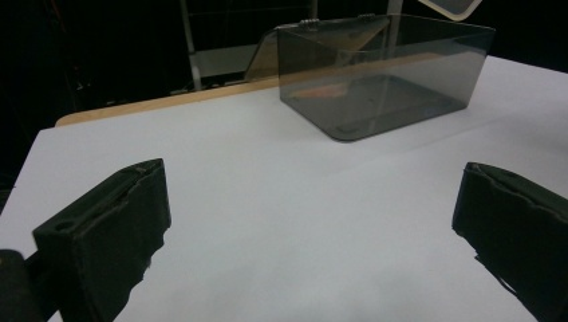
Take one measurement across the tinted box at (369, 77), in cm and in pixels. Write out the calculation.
Physical size ~ 25.9 cm
Endpoints: (279, 86), (481, 66)
Size in the image = sqrt((481 - 279)**2 + (86 - 66)**2) = 203 px
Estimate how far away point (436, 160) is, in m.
0.296
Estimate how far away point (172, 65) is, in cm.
163.9
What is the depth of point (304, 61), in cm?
33.8
